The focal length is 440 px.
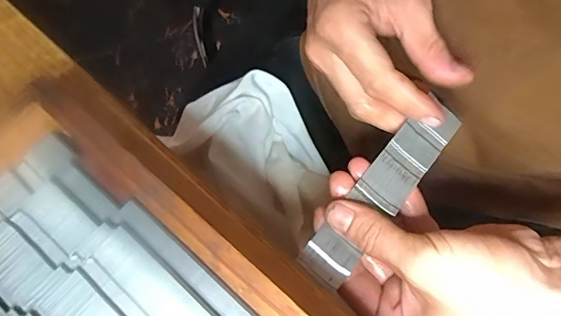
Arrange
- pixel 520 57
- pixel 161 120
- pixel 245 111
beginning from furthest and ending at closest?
pixel 161 120
pixel 245 111
pixel 520 57

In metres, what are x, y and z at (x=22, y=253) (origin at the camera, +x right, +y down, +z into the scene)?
(-0.118, 0.044, 0.200)

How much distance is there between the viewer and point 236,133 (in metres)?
0.446

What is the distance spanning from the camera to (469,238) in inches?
8.49

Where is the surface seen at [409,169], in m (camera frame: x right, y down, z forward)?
(0.080, 0.007, 0.272)

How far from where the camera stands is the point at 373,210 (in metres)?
0.248

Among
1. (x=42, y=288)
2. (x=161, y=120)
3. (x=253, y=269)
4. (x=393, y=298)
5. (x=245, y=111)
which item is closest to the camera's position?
(x=253, y=269)

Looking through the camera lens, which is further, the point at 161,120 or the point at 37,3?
the point at 37,3

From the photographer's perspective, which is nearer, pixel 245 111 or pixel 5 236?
pixel 5 236

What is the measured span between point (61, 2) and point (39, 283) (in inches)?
53.32

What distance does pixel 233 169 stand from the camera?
45.8cm

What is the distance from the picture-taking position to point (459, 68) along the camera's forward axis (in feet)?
0.891

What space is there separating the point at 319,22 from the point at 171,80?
949 mm

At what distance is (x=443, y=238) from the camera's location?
219 millimetres

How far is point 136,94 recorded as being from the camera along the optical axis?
111.4cm

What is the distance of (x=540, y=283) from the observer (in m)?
0.203

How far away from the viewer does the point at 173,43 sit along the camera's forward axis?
1.168 meters

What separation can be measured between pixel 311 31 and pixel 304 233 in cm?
19.3

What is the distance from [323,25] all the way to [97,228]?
16.6 centimetres

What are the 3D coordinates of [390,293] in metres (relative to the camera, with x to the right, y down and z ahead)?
(0.061, 0.076, 0.246)

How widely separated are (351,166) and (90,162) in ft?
0.495

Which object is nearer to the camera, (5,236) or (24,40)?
(5,236)

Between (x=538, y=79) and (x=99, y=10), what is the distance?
1360mm
